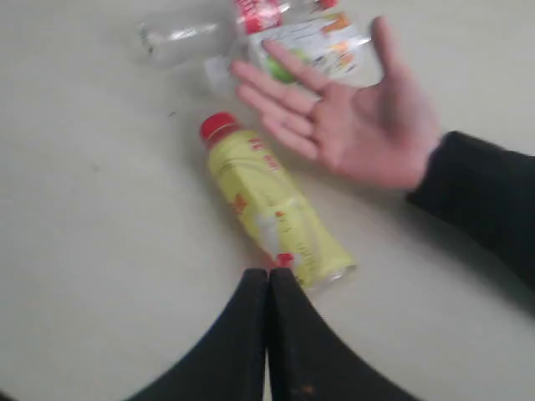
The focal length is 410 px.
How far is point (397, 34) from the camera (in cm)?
51.9
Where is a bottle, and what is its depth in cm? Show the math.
Position in the image: (276, 215)
Endpoints: (241, 222), (293, 183)
Span in pixels = √((293 - 241)² + (222 - 183)²) = 65 px
True span ≈ 5.8 cm
Depth = focal length · true span / span in pixels = 410 · 5.8 / 65 = 36.6 cm
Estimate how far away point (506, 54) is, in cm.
49.9
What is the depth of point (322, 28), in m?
0.44
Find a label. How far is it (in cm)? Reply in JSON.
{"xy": [259, 16], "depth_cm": 46.7}
